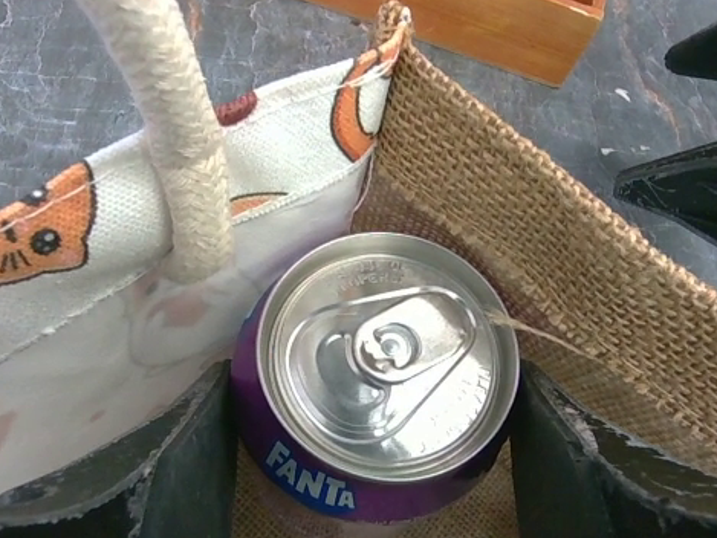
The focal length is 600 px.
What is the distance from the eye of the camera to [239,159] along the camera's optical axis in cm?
9.7

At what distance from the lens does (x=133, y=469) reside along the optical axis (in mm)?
85

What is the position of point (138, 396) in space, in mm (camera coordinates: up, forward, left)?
(-29, 137, 50)

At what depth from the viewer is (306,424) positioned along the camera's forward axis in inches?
4.46

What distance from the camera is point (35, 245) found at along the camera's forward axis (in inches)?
3.37

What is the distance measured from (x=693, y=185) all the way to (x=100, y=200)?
0.743 feet

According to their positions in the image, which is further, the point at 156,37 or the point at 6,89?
the point at 6,89

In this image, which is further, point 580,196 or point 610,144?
point 610,144

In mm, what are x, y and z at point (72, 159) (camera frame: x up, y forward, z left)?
(46, 260, 121)

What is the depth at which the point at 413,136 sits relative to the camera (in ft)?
0.37

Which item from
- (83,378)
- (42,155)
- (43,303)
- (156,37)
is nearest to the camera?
(156,37)

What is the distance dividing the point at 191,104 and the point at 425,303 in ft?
0.21

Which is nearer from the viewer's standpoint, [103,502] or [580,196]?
[103,502]

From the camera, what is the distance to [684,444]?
113 mm

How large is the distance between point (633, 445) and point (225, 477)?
3.00 inches

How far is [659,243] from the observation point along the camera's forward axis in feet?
0.95

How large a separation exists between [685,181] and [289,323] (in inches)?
7.48

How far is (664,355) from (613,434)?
2.1cm

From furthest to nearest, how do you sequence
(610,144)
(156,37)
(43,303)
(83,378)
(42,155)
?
(610,144)
(42,155)
(83,378)
(43,303)
(156,37)

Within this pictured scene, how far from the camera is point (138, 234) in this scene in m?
0.09

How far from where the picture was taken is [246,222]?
107 millimetres

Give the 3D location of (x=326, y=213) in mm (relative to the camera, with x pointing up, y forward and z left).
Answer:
(11, 120, 6)
